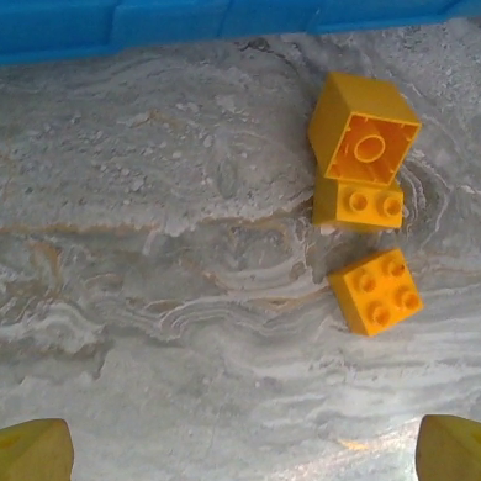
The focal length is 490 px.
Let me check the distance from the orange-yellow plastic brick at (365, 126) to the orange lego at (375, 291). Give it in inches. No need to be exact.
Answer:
~3 in.
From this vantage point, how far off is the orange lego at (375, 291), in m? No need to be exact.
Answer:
~0.22 m.
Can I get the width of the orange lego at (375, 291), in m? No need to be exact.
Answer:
~0.04 m.
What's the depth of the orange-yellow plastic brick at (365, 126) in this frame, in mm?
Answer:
~201 mm.
